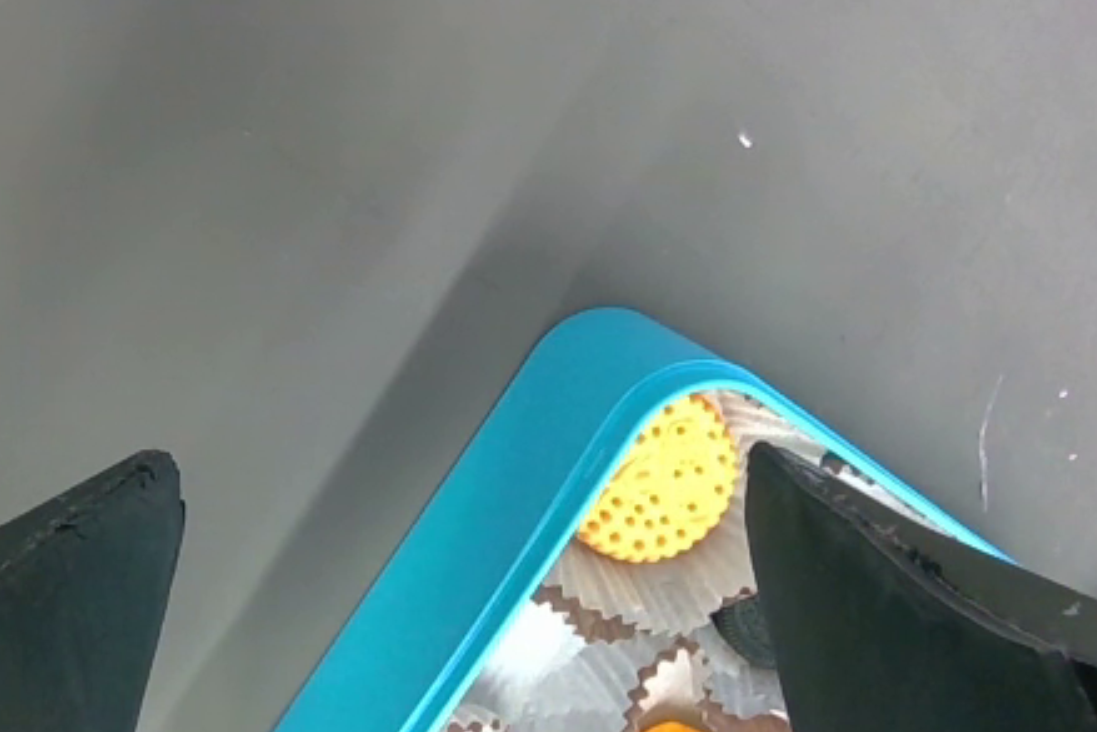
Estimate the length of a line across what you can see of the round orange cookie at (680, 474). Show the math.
True size ~ 4.5 cm
Edges: (623, 561), (721, 414)
Size in pixels = sqrt((721 - 623)**2 + (561 - 414)**2) = 177 px
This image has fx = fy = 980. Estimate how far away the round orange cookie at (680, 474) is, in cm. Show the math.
Distance = focal length * true size / size in pixels = 980 * 4.5 / 177 = 24.9 cm
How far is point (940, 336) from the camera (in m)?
0.268
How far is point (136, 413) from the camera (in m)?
0.225
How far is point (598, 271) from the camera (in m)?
0.241
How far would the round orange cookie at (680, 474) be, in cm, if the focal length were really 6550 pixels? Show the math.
Distance = focal length * true size / size in pixels = 6550 * 4.5 / 177 = 166.5 cm
